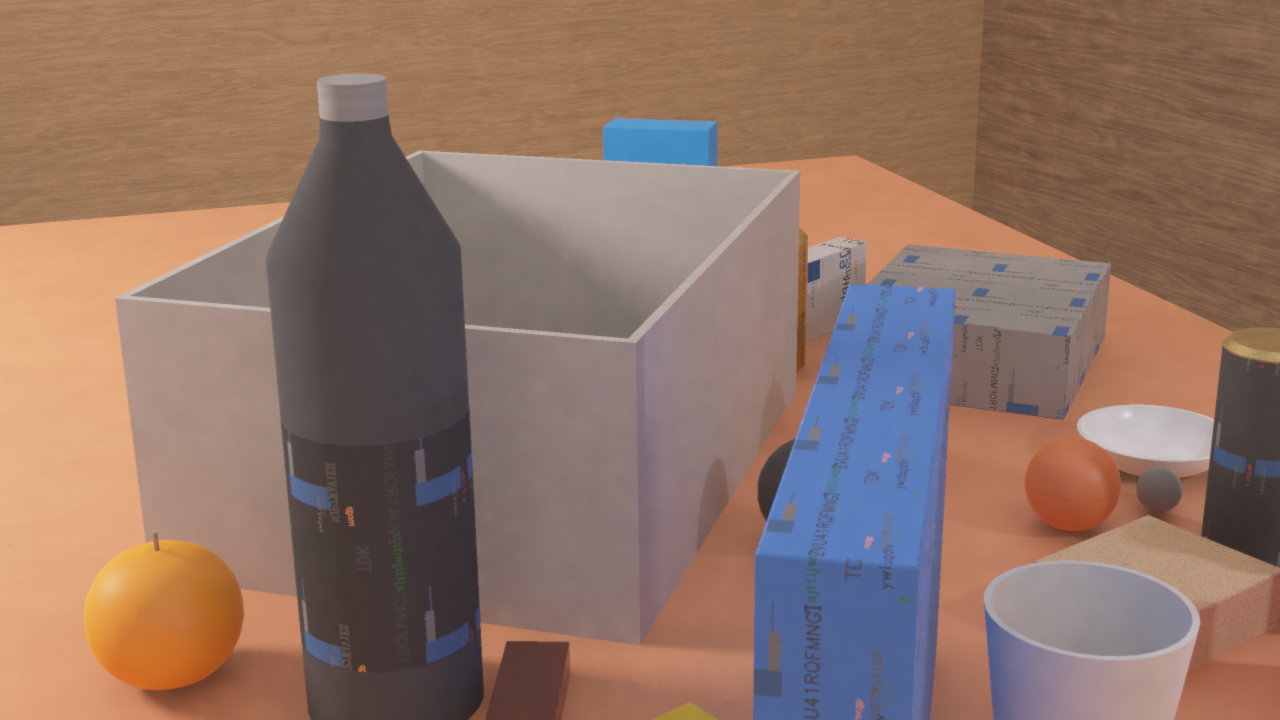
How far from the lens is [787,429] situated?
1.147m

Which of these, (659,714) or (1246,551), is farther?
(1246,551)

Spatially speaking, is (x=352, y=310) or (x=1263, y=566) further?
(x=1263, y=566)

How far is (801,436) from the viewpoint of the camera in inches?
23.71

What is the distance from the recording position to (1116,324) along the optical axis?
136.1 centimetres

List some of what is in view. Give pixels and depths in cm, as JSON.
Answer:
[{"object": "ball", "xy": [1159, 489], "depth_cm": 99.2}]

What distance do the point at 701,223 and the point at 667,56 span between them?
9.233ft

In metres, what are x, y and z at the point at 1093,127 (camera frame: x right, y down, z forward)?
(1.126, -0.577, 4.005)

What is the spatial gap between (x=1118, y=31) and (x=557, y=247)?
2.991 m

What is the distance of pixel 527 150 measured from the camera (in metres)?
3.839

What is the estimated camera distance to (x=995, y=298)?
1221 mm

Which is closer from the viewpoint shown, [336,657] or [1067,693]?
[1067,693]

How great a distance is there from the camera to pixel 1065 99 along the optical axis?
4.081 metres

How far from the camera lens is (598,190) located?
1.207 metres

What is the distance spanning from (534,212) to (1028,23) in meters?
3.216

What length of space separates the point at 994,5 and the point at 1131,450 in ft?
11.113

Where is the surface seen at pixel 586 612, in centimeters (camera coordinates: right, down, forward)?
(-2.9, 13.5, 86.2)

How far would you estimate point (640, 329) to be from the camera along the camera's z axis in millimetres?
822
